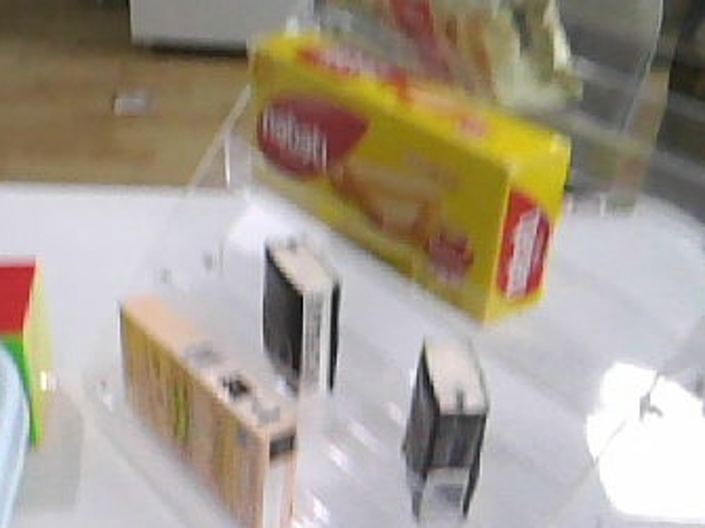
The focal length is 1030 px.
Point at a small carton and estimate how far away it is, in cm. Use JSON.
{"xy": [430, 177], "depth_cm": 47.9}
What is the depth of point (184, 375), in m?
0.58
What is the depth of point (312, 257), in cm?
53.8
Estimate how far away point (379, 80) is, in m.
0.51
